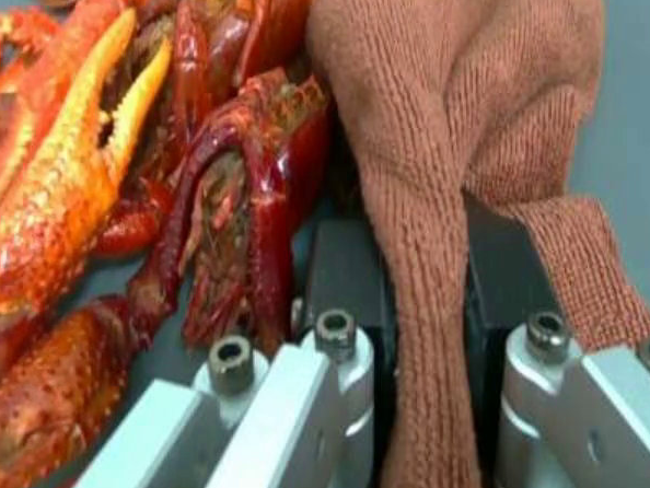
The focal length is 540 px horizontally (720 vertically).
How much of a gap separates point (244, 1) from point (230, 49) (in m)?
0.01

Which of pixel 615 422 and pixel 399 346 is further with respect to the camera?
pixel 399 346

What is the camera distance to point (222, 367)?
0.09 m

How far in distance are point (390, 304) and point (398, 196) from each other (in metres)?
0.02

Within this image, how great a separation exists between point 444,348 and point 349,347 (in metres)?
0.02

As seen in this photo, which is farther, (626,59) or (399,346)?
(626,59)

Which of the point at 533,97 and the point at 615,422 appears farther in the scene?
the point at 533,97

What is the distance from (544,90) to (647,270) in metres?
0.07

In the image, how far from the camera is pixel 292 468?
0.227 ft

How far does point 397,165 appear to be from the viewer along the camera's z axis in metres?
0.11

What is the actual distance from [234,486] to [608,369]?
0.169 feet

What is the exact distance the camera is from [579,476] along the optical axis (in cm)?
7.7

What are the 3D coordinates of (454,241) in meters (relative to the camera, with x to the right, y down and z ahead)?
(0.025, -0.001, 0.101)

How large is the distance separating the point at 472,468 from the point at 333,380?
29mm

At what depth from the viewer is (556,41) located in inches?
5.44

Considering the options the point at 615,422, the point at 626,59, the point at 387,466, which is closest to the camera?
the point at 615,422

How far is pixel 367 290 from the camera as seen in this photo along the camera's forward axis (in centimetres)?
9.9

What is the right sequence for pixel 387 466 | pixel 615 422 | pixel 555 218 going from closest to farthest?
pixel 615 422
pixel 387 466
pixel 555 218

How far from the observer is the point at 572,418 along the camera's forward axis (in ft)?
0.25

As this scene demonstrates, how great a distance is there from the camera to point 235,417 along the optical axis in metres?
0.08

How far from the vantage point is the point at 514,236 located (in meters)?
0.10

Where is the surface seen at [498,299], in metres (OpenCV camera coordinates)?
(0.031, 0.007, 0.093)

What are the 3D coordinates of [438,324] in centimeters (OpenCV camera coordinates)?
(2.0, 1.1, 9.5)
